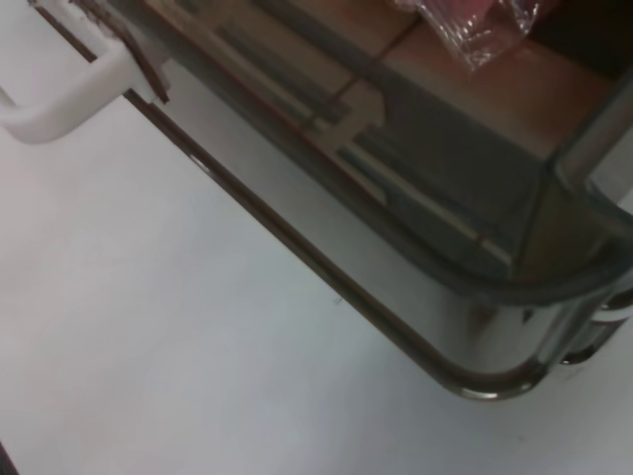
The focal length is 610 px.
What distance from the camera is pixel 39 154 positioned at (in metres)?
0.426

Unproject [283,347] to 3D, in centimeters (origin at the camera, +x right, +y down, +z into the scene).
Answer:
(-1.0, 7.0, 37.0)

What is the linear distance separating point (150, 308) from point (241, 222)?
0.079 meters

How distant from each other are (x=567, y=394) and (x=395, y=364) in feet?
0.300

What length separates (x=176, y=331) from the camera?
381 mm

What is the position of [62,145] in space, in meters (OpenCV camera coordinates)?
(-0.164, -0.060, 0.428)

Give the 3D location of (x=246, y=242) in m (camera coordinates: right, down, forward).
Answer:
(-0.034, 0.007, 0.393)

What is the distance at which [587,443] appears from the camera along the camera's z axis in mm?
318

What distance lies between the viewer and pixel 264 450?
350 mm

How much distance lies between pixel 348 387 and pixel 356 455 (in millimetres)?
37

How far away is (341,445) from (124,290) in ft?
0.545

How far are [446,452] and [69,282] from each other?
0.829ft

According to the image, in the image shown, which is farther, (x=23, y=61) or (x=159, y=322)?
(x=23, y=61)

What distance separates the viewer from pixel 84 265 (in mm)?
402

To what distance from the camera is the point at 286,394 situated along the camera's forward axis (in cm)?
36.0

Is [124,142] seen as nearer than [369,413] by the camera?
No

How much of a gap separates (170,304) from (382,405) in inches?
5.64

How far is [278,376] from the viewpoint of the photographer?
0.364 m

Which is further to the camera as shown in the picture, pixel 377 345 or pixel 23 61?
pixel 23 61

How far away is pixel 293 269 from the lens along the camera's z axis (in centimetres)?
38.6

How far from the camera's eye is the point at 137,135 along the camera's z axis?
422 mm
